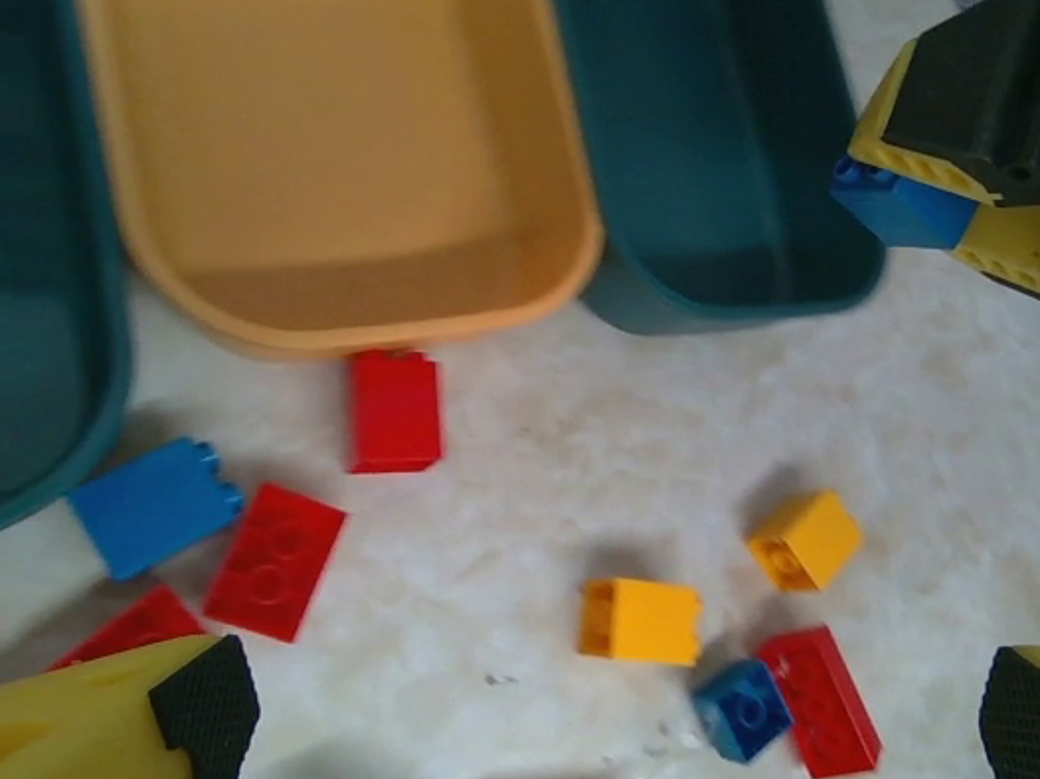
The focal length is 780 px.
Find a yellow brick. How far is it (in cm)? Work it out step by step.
Location: (811, 536)
Edge pixels: (771, 577), (845, 508)
Size in the image = √((845 - 771)² + (577 - 508)²) = 101 px
Physical size ≈ 4.9 cm
Distance = focal length · physical size / size in the image = 780 · 4.9 / 101 = 37.8 cm
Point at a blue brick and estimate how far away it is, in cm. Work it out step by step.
Location: (161, 503)
Edge pixels: (134, 461), (182, 548)
Size in the image = √((182 - 134)² + (548 - 461)²) = 99 px
Physical size ≈ 3.1 cm
Distance = focal length · physical size / size in the image = 780 · 3.1 / 99 = 24.4 cm
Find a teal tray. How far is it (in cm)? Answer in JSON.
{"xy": [60, 329], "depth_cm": 26.8}
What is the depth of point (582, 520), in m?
0.345
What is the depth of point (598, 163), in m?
0.311
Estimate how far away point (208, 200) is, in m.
0.301
